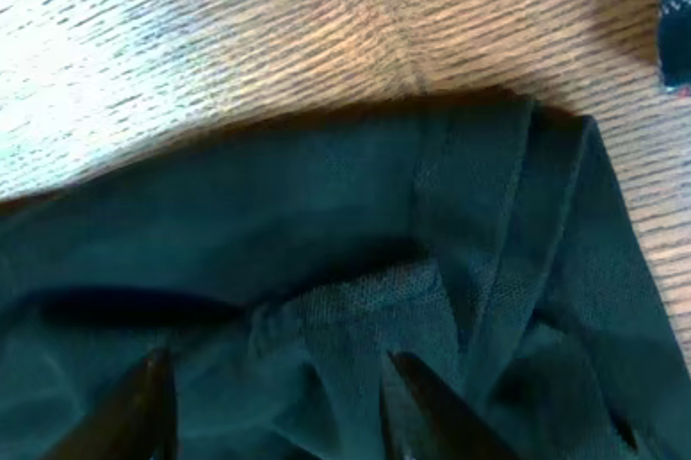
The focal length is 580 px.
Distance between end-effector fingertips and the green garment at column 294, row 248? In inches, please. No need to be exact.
The Euclidean distance from the gripper fingertips to the green garment at column 294, row 248 is 2 in.
